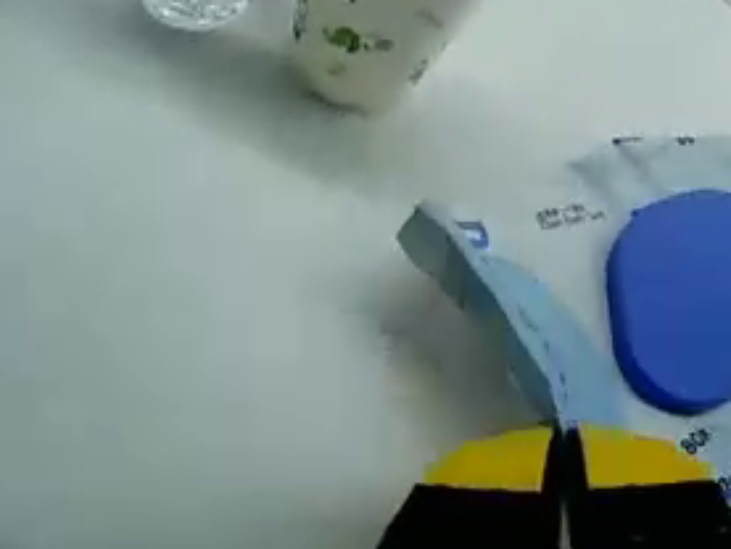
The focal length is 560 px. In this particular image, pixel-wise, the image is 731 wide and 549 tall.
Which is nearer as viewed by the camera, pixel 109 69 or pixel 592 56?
pixel 109 69

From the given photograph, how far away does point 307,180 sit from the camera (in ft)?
0.600

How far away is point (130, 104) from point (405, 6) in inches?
3.98

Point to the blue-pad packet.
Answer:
[695,304]

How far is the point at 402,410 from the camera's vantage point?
0.162 metres

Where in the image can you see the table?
(22, 267)

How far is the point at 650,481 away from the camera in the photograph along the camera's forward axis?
0.260ft

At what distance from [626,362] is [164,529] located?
143mm

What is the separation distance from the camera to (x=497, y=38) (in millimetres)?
231

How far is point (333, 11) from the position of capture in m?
0.152

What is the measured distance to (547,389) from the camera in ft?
0.420

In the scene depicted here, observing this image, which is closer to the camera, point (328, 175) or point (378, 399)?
point (378, 399)

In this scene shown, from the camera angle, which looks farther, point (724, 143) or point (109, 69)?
point (724, 143)

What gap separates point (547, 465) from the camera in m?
0.090

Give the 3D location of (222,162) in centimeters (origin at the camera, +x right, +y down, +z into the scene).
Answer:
(-4.8, -3.4, 17.8)

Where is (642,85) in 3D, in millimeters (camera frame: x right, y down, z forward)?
(138, -96, 247)

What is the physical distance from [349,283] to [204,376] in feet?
0.175

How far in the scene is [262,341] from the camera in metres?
0.161

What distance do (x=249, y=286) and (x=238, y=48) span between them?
90 millimetres
